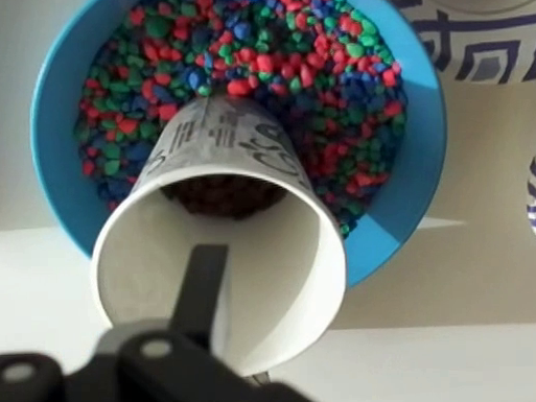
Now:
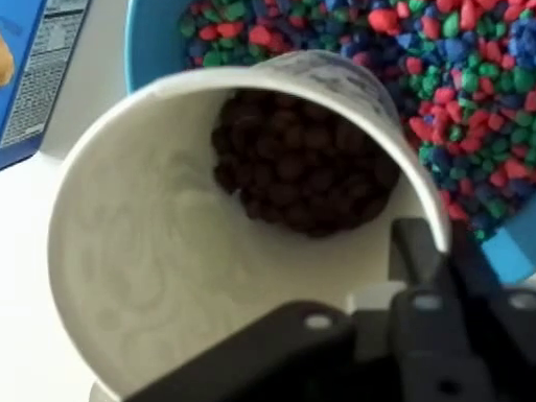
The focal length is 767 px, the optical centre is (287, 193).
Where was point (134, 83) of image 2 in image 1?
[49, 190]
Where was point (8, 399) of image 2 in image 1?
out of view
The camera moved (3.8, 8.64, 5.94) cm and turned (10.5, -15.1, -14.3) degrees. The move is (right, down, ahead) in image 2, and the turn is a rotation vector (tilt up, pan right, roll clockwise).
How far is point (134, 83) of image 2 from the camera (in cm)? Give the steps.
In image 1: (49, 190)
Lens distortion: small
Corrected for the turn = (49, 190) rotated by (-10.5, 15.1, 14.3) degrees = (246, 296)
Shift in y = 296 - 83 = 213 px
Pixels from centre = 296 - 193 = 103 px
Depth = (focal length * move down - pixels from centre * move ahead) / shift = (767 * 8.64 - 103 * 5.94) / 213 = (6626.88 - 611.82) / 213 = 6015.06 / 213 = 28.2 cm
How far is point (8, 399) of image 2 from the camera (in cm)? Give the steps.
In image 1: out of view, so can't triangulate
Depth ≈ 43.8 cm
